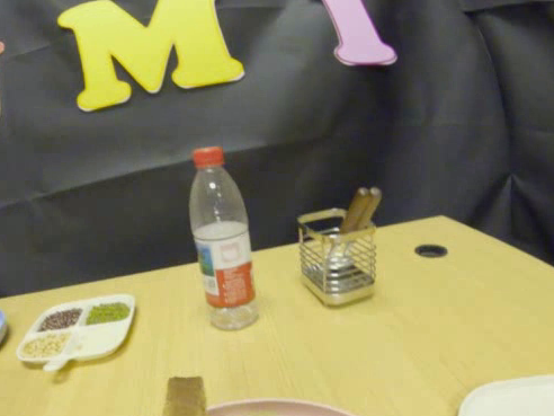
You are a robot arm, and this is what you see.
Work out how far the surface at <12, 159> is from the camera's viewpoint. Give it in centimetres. approximately 60.7 centimetres
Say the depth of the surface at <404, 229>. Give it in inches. approximately 27.9 inches
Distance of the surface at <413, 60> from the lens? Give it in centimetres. approximately 80.6 centimetres
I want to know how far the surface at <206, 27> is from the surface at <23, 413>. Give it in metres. approximately 0.839 metres
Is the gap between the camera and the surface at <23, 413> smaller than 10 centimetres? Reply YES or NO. NO
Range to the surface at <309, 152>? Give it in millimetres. approximately 793 millimetres
